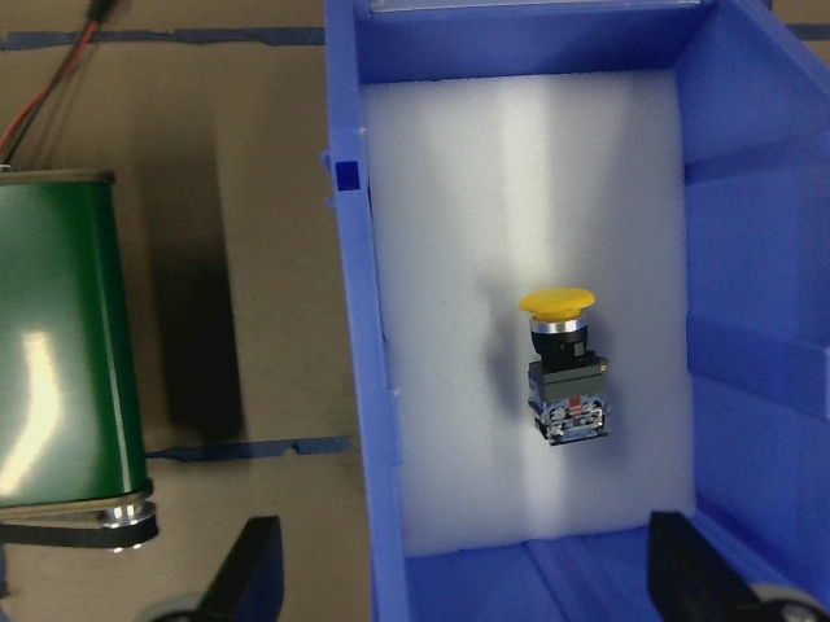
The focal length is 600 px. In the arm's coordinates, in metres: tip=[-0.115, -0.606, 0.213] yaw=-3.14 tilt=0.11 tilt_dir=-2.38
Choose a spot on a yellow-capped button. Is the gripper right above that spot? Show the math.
Yellow-capped button: pixel (551, 305)
Spot straight below the gripper: (414, 404)
Gap right in the picture ≈ 0.068 m
Gap up in the picture ≈ 0.055 m
Picture right, in the arm's axes = (cos(yaw), sin(yaw)) = (cos(-3.14), sin(-3.14)) = (-1.000, -0.002)
Picture up, in the arm's axes = (-sin(yaw), cos(yaw)) = (0.002, -1.000)
Move = gap right × picture right + gap up × picture up = 0.068 × (-1.000, -0.002) + 0.055 × (0.002, -1.000) = (-0.068, -0.055) m
Goal = tip + move = (-0.115, -0.606) + (-0.068, -0.055) = (-0.183, -0.661) m
Distance to move = √((-0.068)² + (-0.055)²) = 0.087 m
Lined up (within 0.02 m)? 0.087 ≥ 0.02, so no
